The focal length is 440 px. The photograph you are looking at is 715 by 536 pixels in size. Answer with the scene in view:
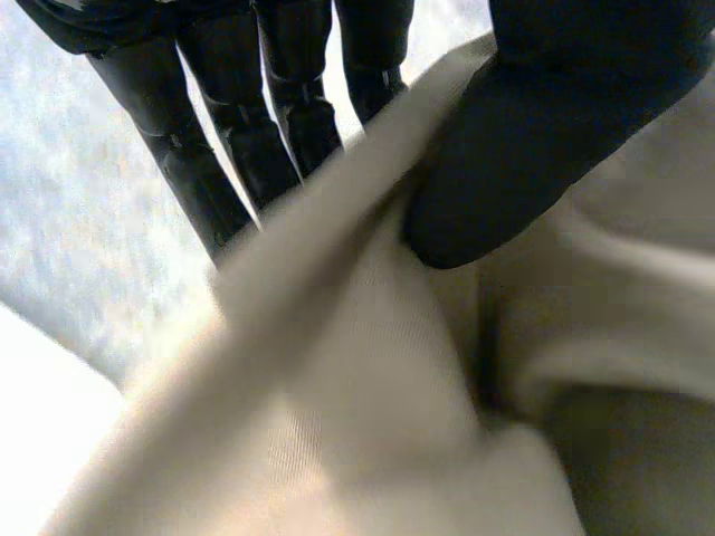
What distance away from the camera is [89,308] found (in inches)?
17.95

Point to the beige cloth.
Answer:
[392,424]

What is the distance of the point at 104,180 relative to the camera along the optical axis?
44.4cm

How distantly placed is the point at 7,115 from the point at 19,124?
0.01m

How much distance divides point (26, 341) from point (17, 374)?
4.6 centimetres

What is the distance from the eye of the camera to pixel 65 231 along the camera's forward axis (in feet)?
1.44

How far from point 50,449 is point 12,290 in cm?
17.5

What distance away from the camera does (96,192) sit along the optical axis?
44.3 cm

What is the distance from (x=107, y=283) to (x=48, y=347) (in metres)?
0.08

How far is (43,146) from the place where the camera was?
426 mm

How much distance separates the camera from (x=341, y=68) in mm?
494

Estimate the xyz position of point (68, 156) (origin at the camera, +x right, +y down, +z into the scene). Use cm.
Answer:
(-28.8, -11.4, 43.2)

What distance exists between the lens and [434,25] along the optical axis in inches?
20.28

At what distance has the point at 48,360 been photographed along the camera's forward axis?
425 mm

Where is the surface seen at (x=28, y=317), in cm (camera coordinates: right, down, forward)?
(-33.6, 4.7, 44.2)
